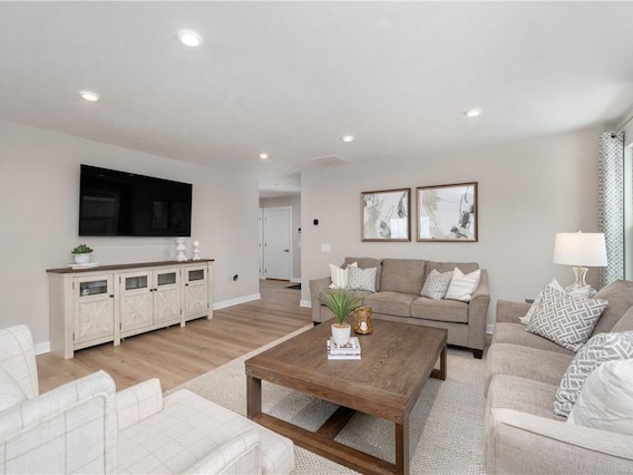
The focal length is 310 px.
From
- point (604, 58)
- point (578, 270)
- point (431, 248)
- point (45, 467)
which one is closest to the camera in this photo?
point (45, 467)

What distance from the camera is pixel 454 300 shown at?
3427 millimetres

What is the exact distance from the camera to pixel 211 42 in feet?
5.92

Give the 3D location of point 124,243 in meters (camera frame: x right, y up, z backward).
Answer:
(-2.47, -0.08, -3.95)

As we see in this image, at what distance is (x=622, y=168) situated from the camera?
9.81ft

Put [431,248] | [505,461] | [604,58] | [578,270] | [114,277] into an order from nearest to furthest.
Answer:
[505,461] → [604,58] → [578,270] → [114,277] → [431,248]

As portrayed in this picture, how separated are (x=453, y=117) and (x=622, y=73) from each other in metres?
1.14

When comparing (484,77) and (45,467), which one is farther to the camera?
(484,77)

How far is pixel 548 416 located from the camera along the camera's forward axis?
1.30m

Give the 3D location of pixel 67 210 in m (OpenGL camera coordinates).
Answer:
(-2.78, 0.30, -3.42)

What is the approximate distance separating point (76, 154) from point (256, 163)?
2.20 m

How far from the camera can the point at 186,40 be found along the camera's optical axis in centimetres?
177

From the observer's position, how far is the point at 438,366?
8.97ft

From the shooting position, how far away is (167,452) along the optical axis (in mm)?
1081

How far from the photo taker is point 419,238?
4303 millimetres

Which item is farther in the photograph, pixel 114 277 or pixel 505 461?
pixel 114 277

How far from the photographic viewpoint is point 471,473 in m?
1.59

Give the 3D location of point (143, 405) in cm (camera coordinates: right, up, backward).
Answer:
(-71, -69, -127)

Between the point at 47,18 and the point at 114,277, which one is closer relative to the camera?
the point at 47,18

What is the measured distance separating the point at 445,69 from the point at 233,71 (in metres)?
1.45

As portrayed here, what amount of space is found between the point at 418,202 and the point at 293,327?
2.40 m

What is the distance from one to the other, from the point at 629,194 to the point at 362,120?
2567 millimetres

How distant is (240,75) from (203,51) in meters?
0.32
